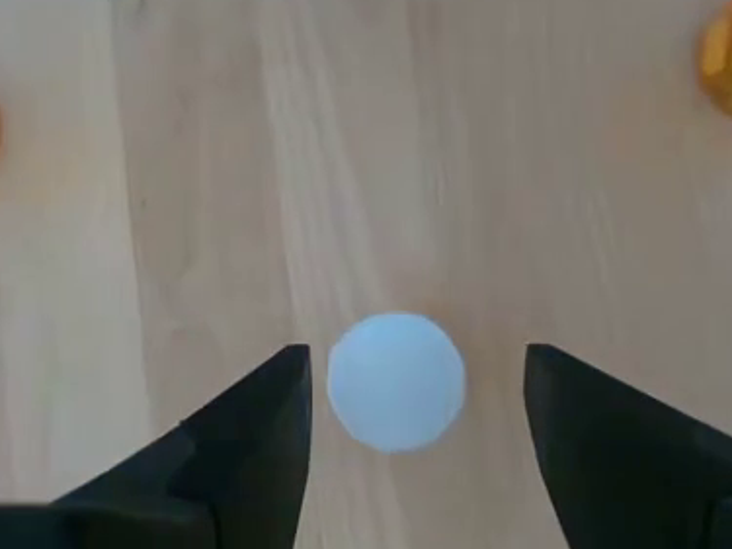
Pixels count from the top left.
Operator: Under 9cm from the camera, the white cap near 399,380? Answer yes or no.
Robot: no
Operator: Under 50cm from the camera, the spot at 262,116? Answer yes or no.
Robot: yes
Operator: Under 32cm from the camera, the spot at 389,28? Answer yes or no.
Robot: yes
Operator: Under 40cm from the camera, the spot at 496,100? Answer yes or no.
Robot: yes
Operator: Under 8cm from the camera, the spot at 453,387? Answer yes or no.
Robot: no
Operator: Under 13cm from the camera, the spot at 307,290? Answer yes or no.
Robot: no
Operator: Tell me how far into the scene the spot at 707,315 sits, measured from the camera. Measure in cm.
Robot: 17.0cm
